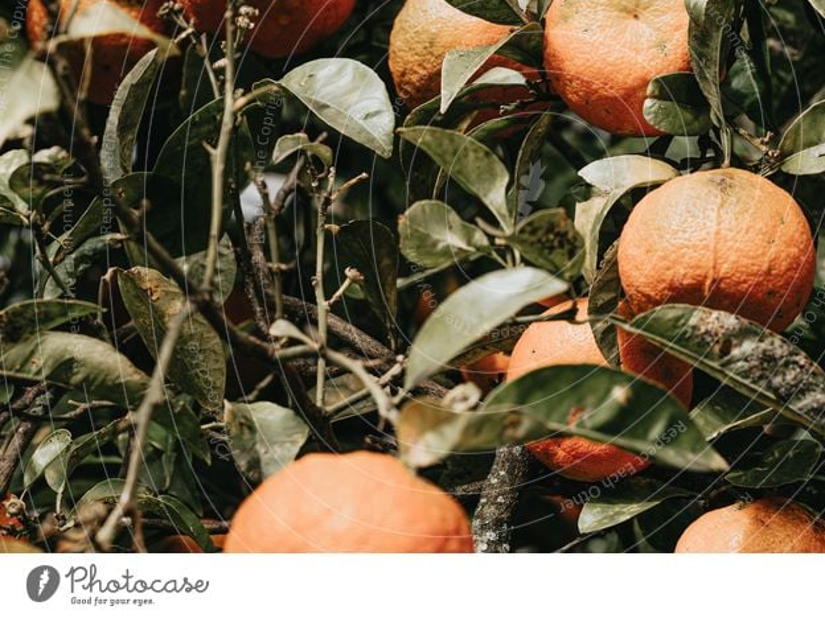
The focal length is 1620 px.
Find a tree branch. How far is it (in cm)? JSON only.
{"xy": [500, 499], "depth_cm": 63.7}
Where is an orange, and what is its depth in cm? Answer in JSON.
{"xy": [349, 511], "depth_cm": 52.2}
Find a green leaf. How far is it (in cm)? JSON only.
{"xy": [565, 415], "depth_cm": 51.7}
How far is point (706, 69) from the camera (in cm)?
61.7
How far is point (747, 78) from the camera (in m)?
0.74
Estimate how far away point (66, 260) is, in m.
0.71
